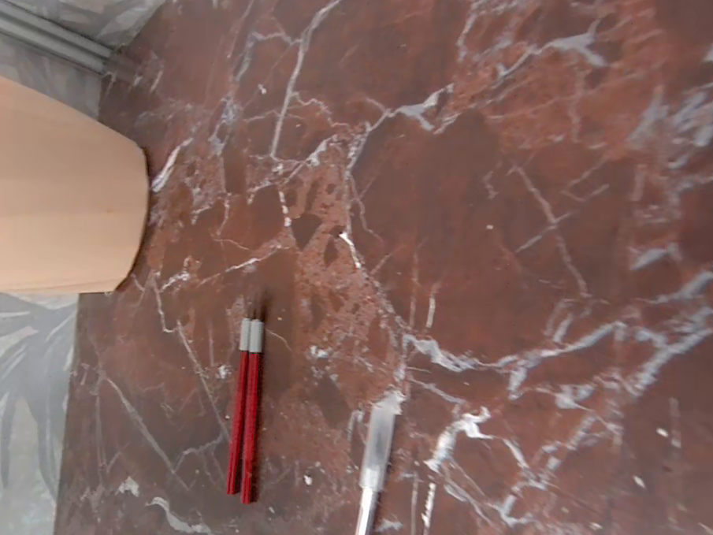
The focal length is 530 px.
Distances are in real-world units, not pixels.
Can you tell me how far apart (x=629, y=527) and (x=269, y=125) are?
33.0 centimetres

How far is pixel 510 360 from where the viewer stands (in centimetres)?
22.8

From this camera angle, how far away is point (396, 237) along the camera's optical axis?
29.1 centimetres

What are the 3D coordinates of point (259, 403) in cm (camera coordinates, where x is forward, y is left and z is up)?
(36.0, 6.6, -8.7)

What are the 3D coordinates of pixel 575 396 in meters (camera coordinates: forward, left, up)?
(0.205, -0.087, -0.048)

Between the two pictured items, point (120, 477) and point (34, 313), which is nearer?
point (120, 477)

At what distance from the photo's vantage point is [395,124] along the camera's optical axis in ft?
1.00

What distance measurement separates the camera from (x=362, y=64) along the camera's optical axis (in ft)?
1.10

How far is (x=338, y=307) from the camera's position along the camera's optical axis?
317mm

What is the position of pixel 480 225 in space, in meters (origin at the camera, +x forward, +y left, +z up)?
(0.252, -0.059, 0.017)

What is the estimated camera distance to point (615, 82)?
0.22 m

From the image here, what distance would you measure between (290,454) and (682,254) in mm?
241

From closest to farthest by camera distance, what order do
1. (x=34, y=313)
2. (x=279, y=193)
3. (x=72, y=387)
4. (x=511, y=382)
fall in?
1. (x=511, y=382)
2. (x=279, y=193)
3. (x=72, y=387)
4. (x=34, y=313)

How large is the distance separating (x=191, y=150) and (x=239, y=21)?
11.2cm

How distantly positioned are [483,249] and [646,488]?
11.4cm

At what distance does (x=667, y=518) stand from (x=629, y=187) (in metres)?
0.11

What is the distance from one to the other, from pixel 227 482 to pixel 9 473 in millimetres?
463

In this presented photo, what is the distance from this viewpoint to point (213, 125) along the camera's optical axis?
18.41 inches

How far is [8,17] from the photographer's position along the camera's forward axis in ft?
2.27

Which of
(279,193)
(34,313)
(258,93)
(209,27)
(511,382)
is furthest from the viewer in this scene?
(34,313)

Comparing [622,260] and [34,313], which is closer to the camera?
[622,260]

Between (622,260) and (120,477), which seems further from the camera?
(120,477)

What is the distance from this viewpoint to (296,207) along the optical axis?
36.3 centimetres
